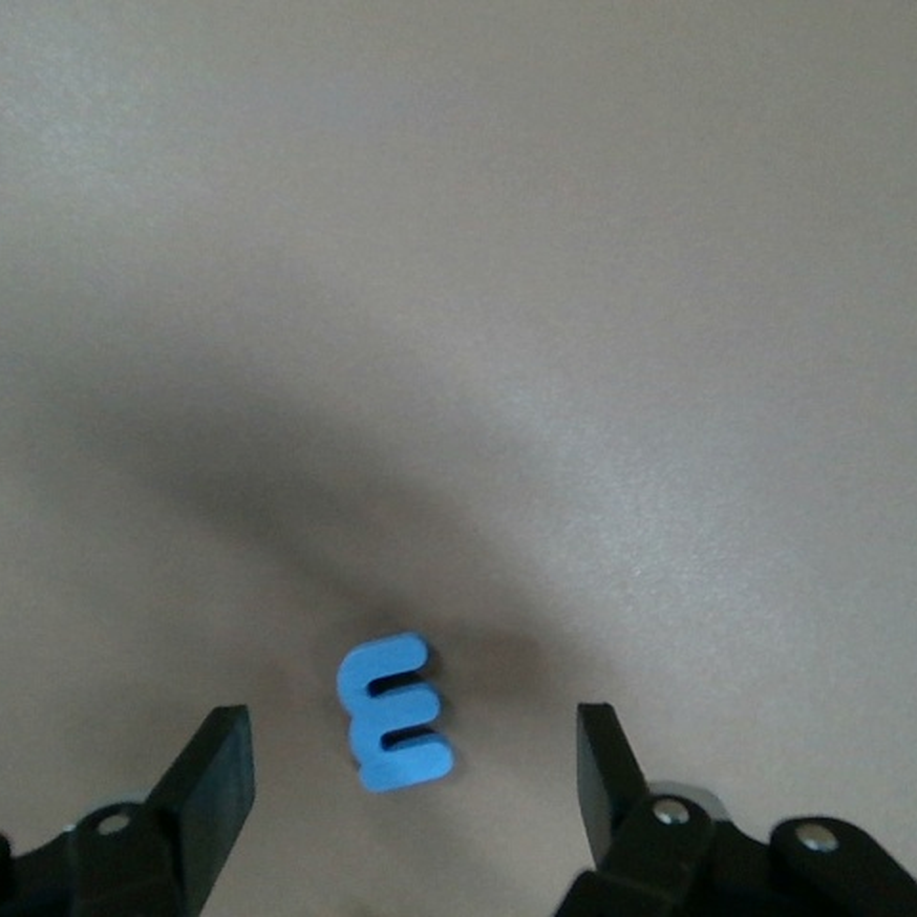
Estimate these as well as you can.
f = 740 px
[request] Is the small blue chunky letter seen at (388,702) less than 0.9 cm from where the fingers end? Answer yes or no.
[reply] no
